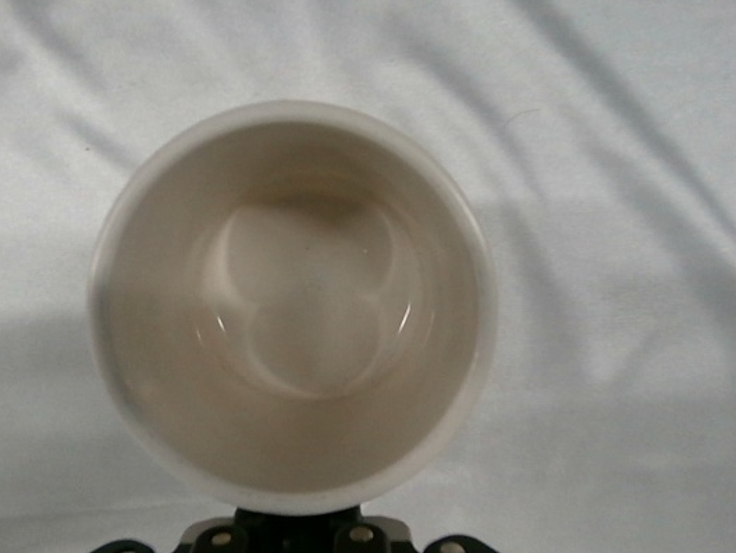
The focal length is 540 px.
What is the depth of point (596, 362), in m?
0.27
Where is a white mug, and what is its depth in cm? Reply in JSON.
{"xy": [295, 291], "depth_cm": 19.9}
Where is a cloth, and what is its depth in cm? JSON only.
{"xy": [597, 96], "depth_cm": 25.6}
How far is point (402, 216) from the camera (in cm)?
18.3
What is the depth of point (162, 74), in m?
0.26
